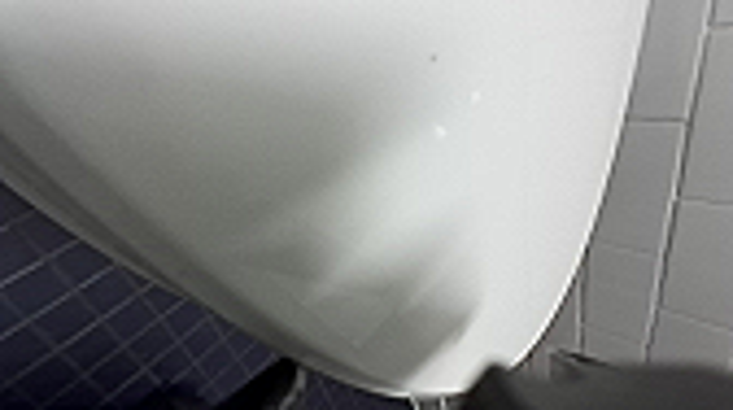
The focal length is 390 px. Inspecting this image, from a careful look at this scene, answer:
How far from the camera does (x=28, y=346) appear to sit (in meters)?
0.453

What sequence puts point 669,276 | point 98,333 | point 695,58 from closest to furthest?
point 695,58
point 669,276
point 98,333

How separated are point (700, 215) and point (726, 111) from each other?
10.6 centimetres

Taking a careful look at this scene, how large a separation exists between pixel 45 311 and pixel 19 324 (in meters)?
0.026

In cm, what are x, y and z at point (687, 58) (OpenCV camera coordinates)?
(27.9, -13.3, 32.8)

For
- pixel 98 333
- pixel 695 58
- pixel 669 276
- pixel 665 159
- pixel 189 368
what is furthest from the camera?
pixel 189 368

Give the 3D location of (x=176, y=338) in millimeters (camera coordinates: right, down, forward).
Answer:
(-274, 185, 584)

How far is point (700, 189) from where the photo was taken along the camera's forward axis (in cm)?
36.9

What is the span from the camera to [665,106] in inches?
13.92

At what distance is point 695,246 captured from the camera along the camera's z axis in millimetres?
398

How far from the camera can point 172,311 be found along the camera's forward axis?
574 mm

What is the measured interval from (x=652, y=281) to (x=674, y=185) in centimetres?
13.0

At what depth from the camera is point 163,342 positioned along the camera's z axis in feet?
1.872

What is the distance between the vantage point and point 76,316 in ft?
1.596

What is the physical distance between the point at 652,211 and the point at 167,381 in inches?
26.52

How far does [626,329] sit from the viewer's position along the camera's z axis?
51.3 centimetres

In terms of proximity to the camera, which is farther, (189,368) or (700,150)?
(189,368)

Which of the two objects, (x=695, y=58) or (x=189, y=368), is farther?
(x=189, y=368)

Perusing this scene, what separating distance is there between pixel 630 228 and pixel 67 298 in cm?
66.9

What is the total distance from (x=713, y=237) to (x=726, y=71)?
16.2 centimetres

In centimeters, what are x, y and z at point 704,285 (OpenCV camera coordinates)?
(37.0, 7.6, 41.3)

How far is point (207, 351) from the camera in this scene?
0.626 metres
